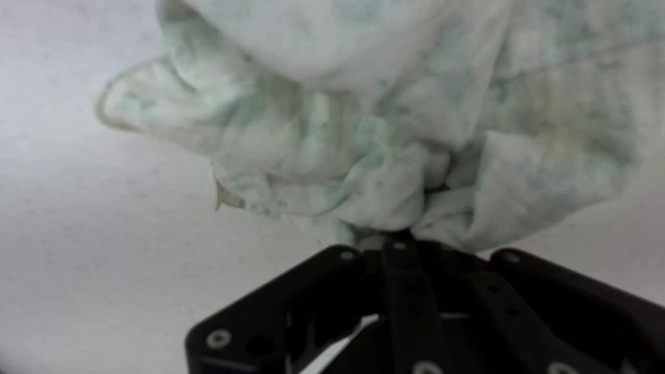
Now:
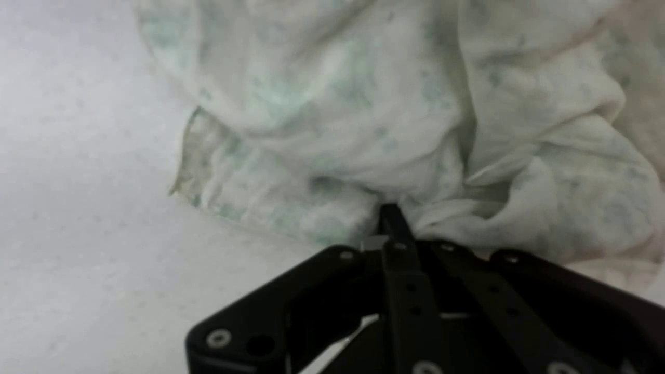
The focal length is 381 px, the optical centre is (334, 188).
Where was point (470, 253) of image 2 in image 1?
on the gripper
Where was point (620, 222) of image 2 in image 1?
hidden
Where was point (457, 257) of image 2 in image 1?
on the gripper
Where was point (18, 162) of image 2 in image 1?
out of view
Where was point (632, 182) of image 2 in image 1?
hidden
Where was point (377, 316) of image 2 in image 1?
on the gripper
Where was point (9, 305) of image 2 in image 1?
out of view
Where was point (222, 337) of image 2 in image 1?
on the gripper
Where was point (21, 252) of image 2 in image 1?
out of view
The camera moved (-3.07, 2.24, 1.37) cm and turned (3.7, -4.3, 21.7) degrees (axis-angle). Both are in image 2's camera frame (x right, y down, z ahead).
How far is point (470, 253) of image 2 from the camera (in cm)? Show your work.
In image 1: it moves with the camera, so can't triangulate
Estimated depth ~ 12.7 cm
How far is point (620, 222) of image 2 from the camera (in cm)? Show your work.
In image 1: hidden, so can't triangulate
Estimated depth ~ 12.7 cm
